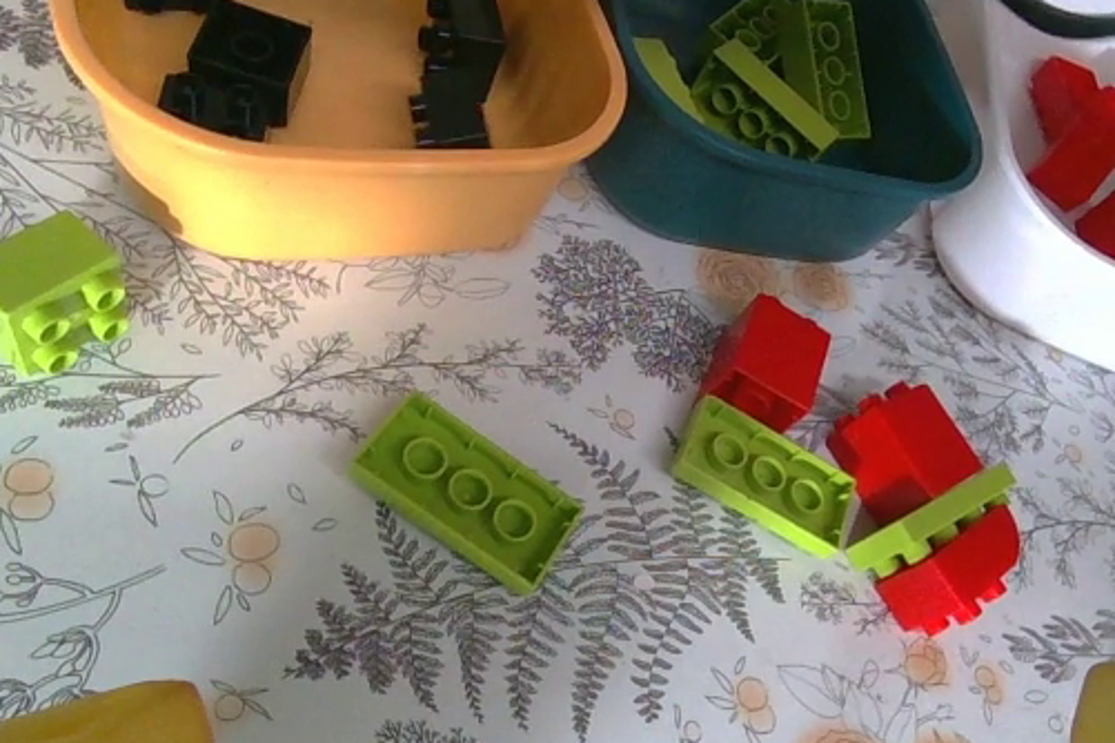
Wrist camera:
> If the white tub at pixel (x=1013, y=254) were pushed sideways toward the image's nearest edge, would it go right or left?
Right
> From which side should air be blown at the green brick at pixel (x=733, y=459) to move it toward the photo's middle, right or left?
Right
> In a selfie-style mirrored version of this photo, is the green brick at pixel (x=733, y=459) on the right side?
No
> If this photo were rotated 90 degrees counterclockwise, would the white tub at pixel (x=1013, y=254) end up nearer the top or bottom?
Top
